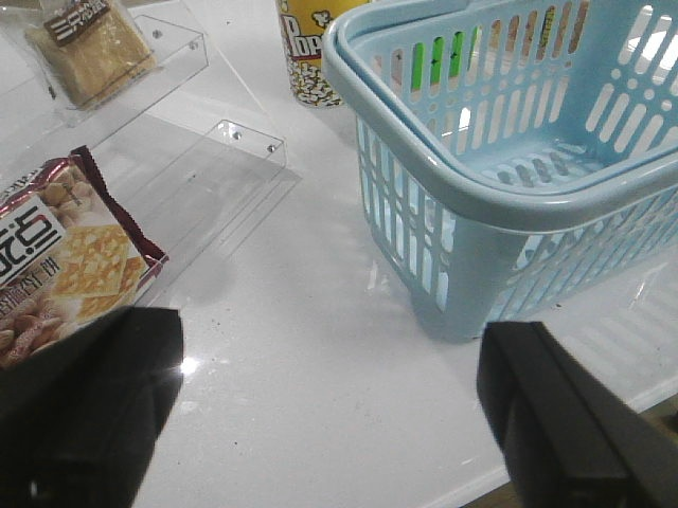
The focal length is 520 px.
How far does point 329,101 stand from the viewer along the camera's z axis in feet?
1.999

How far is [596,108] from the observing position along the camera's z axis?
21.13 inches

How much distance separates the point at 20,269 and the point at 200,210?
0.615 feet

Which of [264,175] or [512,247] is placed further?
[264,175]

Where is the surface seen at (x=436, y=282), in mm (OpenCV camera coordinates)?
(70, 37, 375)

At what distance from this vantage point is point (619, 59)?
48.0cm

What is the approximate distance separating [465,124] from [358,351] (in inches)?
9.41

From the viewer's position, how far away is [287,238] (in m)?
0.482

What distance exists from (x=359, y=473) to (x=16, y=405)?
12.14 inches

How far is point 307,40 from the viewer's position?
0.550 m

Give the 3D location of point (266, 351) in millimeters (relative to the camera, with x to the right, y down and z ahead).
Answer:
(-57, 94, 404)

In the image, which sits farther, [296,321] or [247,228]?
[247,228]

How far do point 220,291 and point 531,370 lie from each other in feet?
1.243

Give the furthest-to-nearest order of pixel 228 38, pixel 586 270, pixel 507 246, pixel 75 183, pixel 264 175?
pixel 228 38
pixel 264 175
pixel 586 270
pixel 75 183
pixel 507 246

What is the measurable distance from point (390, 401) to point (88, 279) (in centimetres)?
23.7

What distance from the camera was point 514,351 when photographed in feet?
0.314

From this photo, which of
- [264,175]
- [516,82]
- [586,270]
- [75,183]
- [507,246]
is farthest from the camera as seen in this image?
[264,175]

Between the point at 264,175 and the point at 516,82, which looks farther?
the point at 264,175

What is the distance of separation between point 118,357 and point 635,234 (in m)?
0.383

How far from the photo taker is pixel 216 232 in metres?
0.489

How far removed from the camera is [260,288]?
0.444m

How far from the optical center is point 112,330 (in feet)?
0.317

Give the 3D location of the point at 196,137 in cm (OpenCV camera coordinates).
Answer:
(-16.1, -10.5, 58.6)
